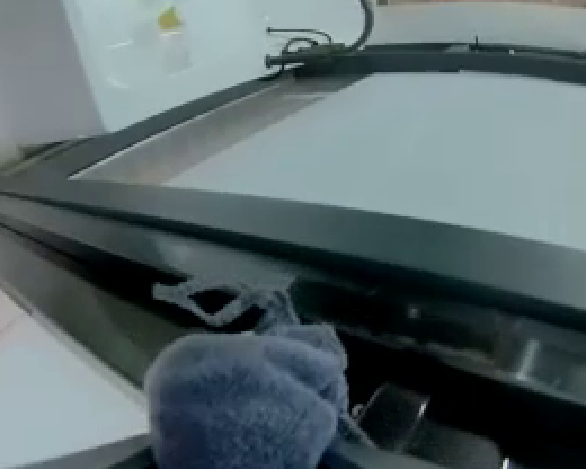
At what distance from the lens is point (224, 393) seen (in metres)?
0.082

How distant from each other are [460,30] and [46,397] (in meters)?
2.703

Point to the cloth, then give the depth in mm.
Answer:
(242, 449), 76 mm

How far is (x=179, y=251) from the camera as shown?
10.65 inches

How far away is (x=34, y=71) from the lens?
54.4 centimetres

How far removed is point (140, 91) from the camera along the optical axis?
61.5 centimetres

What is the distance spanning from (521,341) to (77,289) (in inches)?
14.15

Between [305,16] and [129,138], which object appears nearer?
[129,138]

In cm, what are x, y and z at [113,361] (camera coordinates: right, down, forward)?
(-13.2, 9.4, 21.9)

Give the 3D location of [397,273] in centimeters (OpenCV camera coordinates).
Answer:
(6.5, 2.3, 20.8)

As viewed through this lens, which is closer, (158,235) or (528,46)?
(158,235)

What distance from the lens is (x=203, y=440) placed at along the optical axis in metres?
0.076

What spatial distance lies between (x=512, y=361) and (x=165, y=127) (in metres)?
1.031

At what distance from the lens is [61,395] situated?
0.201 metres

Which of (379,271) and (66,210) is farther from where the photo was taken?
(66,210)

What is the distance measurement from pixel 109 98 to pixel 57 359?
0.509 meters

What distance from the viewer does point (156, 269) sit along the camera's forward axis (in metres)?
0.255

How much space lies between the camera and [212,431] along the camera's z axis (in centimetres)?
7.7
